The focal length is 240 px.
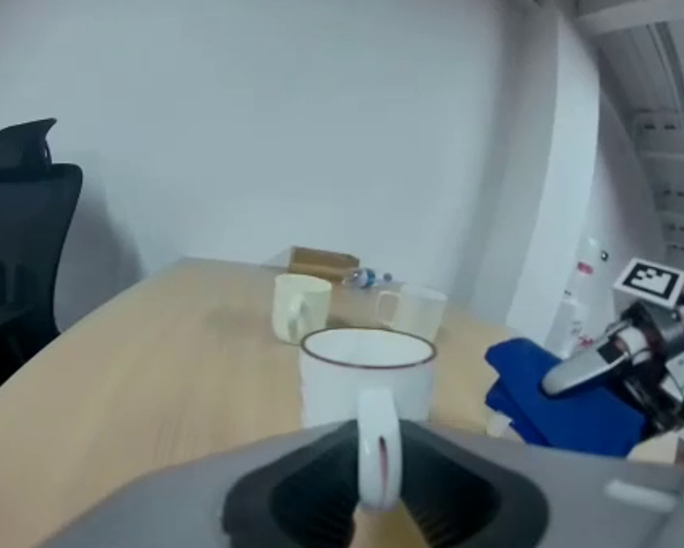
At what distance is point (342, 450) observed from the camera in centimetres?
7.6

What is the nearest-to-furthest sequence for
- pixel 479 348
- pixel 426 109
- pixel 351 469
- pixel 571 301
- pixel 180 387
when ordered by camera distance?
pixel 351 469
pixel 180 387
pixel 479 348
pixel 426 109
pixel 571 301

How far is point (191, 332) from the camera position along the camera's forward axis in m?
0.323

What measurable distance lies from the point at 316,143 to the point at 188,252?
0.583 m

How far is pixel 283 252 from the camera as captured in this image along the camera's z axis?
87.8 cm

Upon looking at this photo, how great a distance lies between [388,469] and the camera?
78mm

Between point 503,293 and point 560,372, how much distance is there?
1.002 m

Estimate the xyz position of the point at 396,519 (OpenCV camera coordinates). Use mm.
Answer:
(35, 170, 116)

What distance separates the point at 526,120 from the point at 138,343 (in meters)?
1.582

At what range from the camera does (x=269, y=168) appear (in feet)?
2.633

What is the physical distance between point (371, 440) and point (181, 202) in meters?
0.921

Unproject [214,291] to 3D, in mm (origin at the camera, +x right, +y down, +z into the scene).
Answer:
(-282, 35, 508)

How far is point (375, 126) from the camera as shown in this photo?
0.851 meters

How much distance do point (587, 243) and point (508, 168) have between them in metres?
0.844

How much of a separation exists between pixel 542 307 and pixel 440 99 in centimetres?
110.6

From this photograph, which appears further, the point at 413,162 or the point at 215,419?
the point at 413,162

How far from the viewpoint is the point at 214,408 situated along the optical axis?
0.650 feet

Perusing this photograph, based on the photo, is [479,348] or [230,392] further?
[479,348]

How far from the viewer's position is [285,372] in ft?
0.913

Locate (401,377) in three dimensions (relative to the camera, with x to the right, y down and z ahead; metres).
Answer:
(0.027, 0.047, 0.101)

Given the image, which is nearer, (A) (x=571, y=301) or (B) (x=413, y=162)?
(B) (x=413, y=162)

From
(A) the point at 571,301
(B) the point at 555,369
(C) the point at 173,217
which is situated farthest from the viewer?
(A) the point at 571,301

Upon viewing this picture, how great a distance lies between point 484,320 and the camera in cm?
66.0
